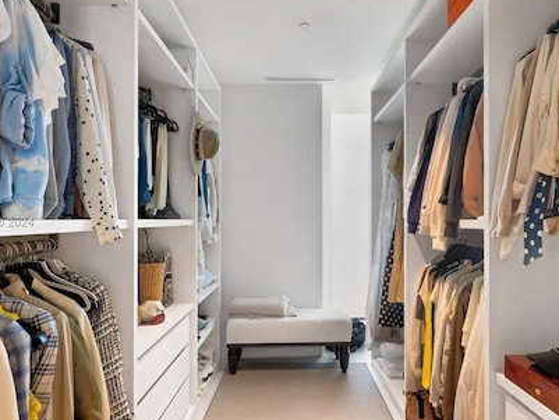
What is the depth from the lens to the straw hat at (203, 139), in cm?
289.6
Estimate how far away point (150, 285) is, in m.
2.559
